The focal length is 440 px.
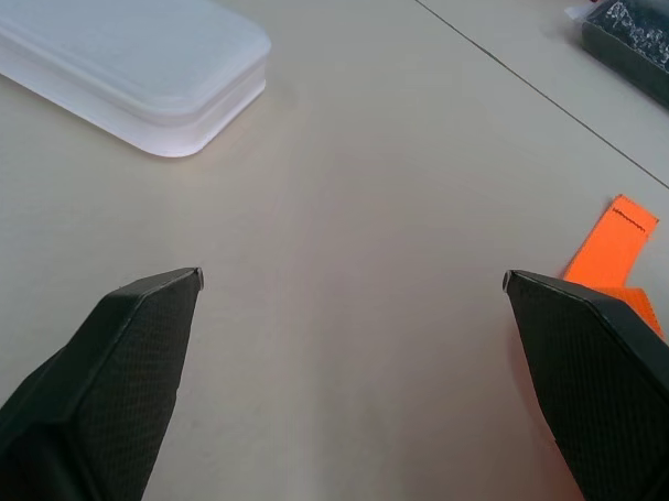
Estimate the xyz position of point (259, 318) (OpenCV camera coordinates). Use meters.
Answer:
(-0.024, 0.022, 0.138)

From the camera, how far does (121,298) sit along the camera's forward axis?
0.232ft

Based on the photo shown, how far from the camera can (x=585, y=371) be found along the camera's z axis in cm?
7.0

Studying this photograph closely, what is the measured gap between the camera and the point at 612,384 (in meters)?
0.065

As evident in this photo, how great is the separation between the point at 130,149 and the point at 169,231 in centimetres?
4.0

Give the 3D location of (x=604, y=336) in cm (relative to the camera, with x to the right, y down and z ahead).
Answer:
(4.2, 1.3, 6.7)

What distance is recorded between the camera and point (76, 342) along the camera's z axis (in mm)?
62

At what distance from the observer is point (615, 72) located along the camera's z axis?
350 millimetres

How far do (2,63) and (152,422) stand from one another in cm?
15.0

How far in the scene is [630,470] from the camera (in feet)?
0.200

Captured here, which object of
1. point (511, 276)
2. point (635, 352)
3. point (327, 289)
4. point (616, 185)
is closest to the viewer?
point (635, 352)

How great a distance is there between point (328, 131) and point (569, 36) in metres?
0.289

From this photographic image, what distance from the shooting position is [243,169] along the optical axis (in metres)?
0.173

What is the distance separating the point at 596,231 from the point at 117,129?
221 mm

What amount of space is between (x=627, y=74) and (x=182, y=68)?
0.354 meters

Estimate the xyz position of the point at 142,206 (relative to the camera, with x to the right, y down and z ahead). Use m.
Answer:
(-0.066, -0.015, 0.149)

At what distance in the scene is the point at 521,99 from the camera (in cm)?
28.2

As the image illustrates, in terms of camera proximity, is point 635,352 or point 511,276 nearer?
point 635,352

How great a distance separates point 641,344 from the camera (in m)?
0.063

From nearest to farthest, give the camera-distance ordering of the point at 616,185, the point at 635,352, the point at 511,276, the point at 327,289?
the point at 635,352, the point at 511,276, the point at 327,289, the point at 616,185

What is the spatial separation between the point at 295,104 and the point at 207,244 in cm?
9.1

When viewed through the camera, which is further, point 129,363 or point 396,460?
point 396,460

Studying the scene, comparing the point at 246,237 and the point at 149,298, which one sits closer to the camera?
the point at 149,298
